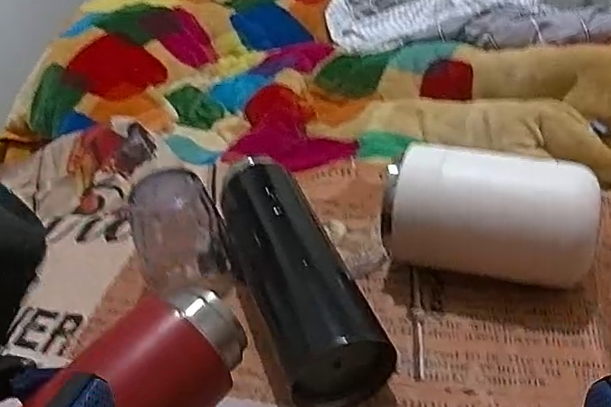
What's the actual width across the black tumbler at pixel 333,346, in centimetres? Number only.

6

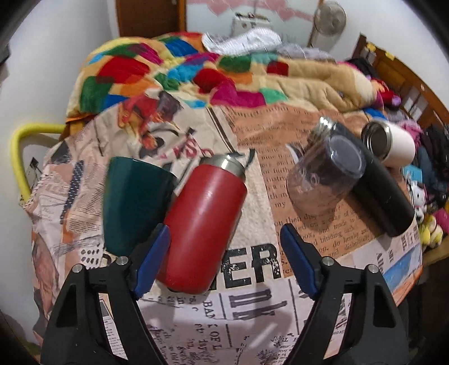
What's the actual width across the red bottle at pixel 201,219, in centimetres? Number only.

6

